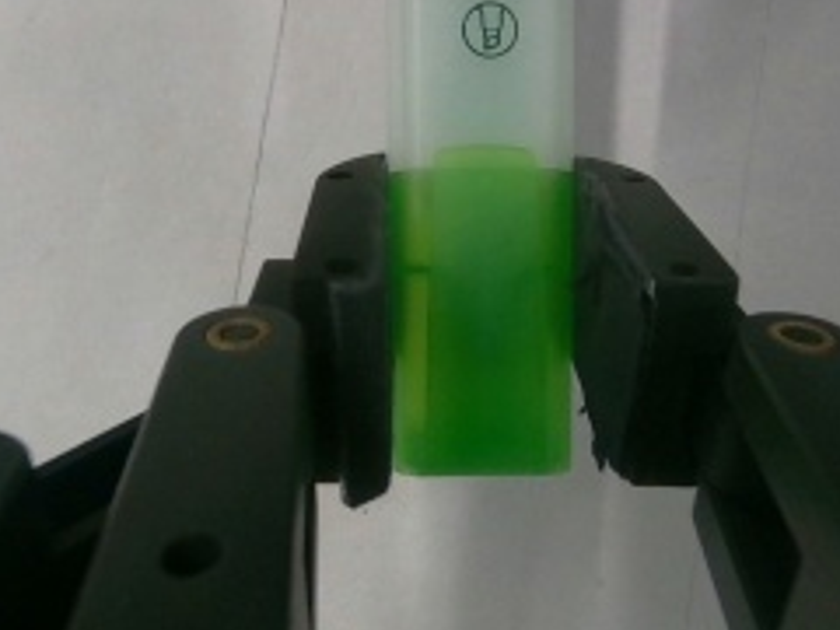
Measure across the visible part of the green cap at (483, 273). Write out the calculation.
True size ≈ 3.9 cm
Edges: (483, 148), (483, 474)
Size in the image = 474 − 148 = 326 px
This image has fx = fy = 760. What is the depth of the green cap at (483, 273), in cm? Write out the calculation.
Depth = focal length × true size / size in the image = 760 × 3.9 / 326 = 9.1 cm
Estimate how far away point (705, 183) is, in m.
0.141
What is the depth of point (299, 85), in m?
0.150
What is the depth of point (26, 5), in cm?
15.7
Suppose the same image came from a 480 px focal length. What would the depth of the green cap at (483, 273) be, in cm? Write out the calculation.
Depth = focal length × true size / size in the image = 480 × 3.9 / 326 = 5.7 cm
